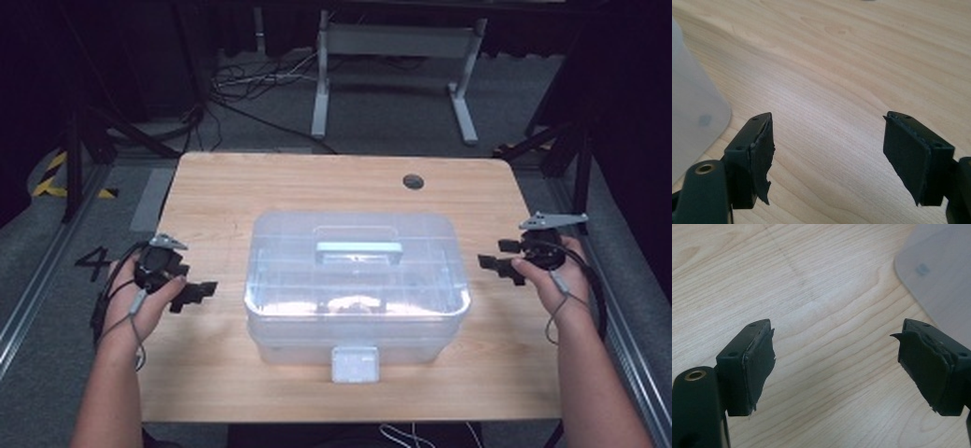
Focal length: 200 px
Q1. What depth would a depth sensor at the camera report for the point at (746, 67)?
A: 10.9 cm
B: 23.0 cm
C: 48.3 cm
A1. B

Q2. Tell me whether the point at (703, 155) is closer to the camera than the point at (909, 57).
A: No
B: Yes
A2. B

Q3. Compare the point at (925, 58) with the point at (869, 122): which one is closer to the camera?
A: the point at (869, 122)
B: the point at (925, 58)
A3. A

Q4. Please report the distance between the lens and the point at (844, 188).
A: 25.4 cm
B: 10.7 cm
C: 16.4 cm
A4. C

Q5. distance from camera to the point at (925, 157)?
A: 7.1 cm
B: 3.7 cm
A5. A

